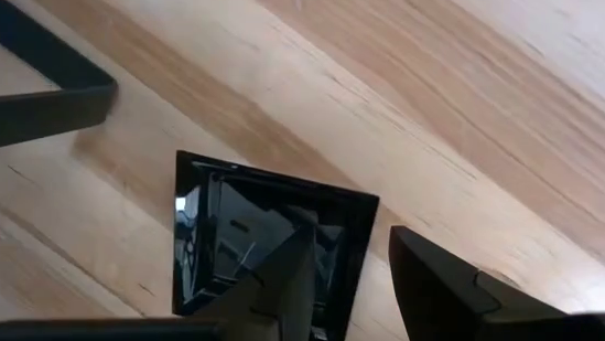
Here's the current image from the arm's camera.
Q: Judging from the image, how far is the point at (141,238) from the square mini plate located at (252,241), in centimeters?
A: 4.8 cm.
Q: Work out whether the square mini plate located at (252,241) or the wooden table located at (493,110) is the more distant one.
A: The square mini plate.
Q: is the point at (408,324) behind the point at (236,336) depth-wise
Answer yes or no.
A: Yes.
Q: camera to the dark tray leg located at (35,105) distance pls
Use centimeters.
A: 10.0 cm.
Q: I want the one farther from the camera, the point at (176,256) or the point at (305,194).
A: The point at (176,256).
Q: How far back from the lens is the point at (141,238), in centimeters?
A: 14.7 cm.
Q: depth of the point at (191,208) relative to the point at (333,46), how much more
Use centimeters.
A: 2.8 cm.
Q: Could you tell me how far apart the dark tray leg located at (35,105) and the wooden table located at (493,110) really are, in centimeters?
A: 12.7 cm.
